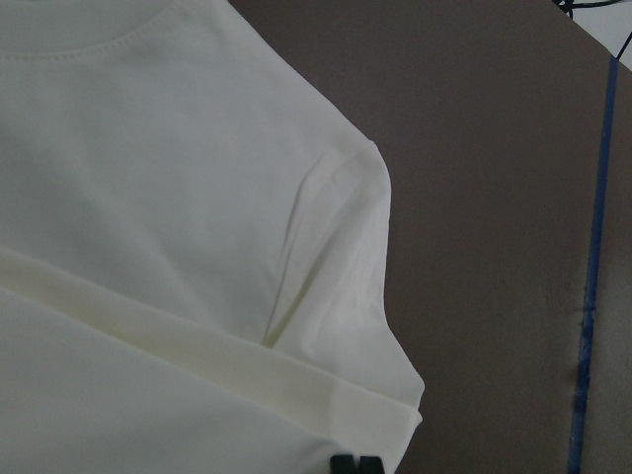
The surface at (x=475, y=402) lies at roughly 23.6 centimetres from the camera.
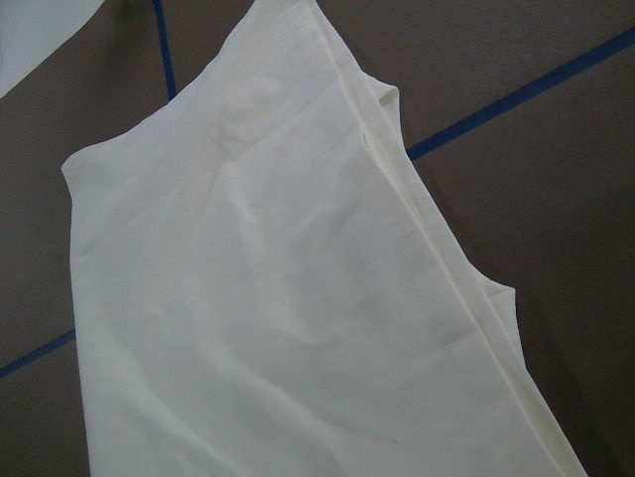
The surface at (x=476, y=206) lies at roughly 28.0 centimetres from the camera.
